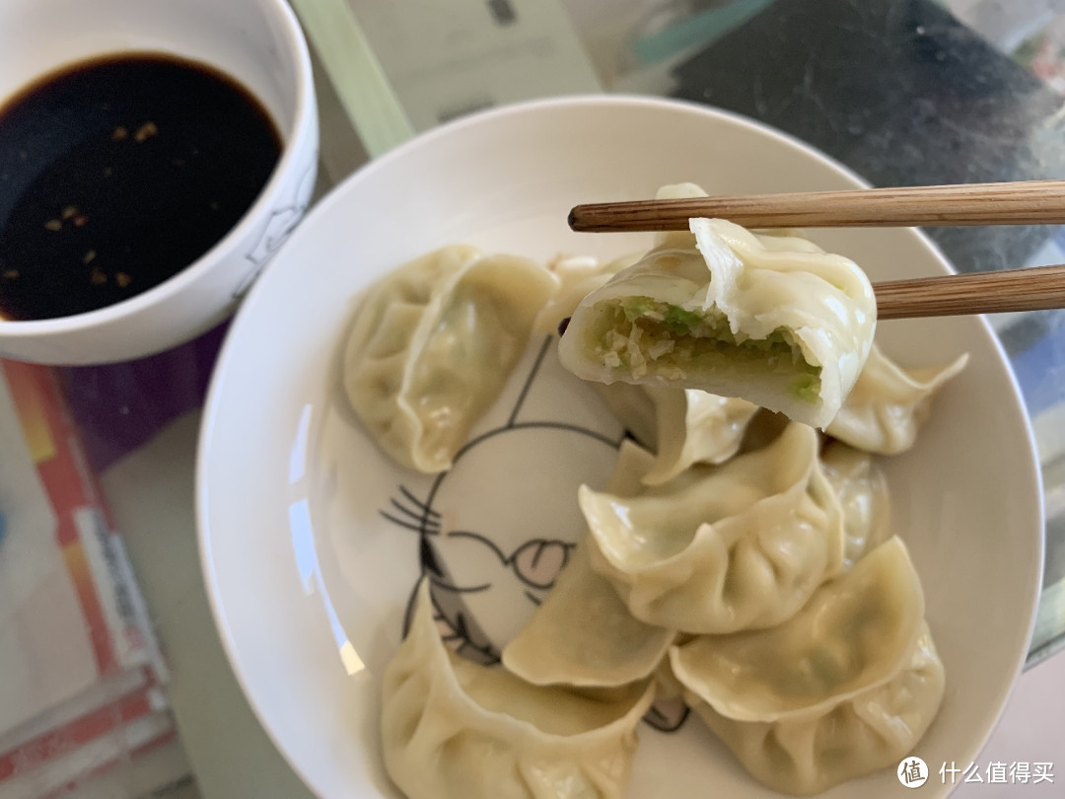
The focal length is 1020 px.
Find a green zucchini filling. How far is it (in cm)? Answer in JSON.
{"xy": [694, 345], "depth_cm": 18.3}
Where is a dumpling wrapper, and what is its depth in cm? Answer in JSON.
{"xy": [732, 321], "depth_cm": 17.2}
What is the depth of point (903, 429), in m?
0.244
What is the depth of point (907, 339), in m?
0.254
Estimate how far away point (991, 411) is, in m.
0.238
